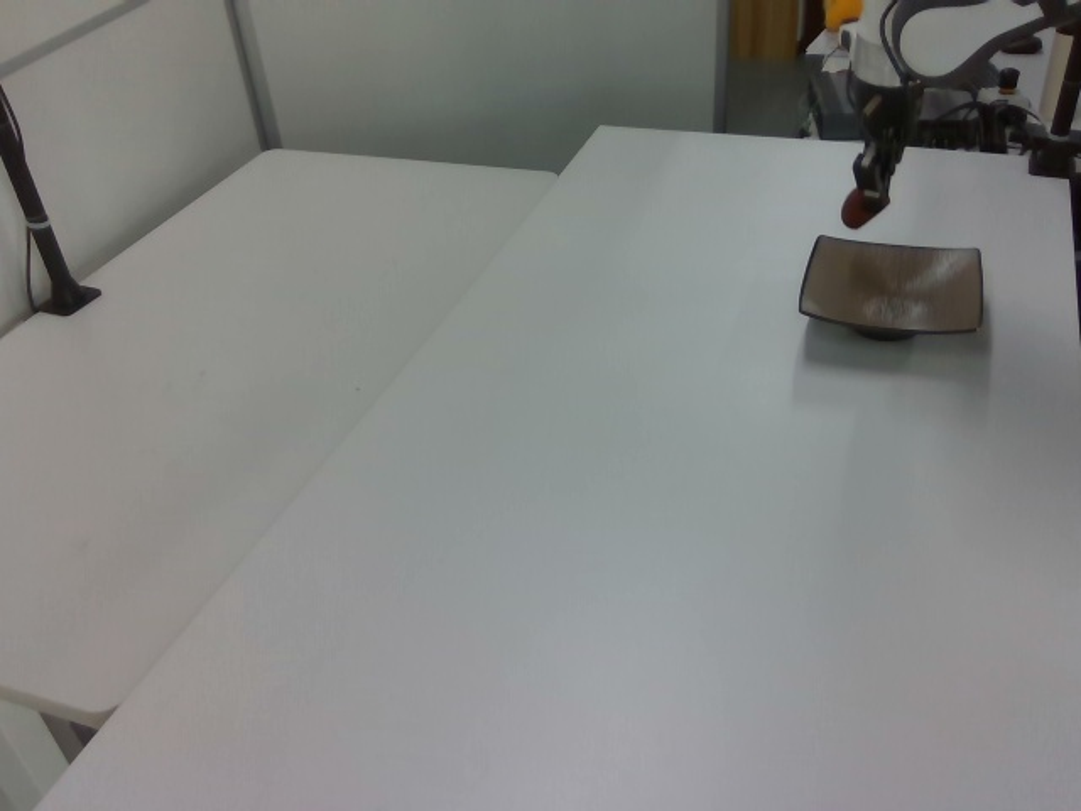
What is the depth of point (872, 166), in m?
1.214
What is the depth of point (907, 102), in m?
1.181
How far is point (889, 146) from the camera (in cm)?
123.4
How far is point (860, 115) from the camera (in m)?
1.217
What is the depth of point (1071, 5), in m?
0.927
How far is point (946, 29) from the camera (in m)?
0.991
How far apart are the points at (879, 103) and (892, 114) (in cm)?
2.0
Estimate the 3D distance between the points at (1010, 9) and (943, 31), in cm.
6.2
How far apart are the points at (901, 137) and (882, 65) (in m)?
0.128
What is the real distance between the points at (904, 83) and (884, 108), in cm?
3.9
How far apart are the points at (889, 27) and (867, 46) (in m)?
0.034
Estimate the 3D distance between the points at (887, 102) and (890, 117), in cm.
2.1
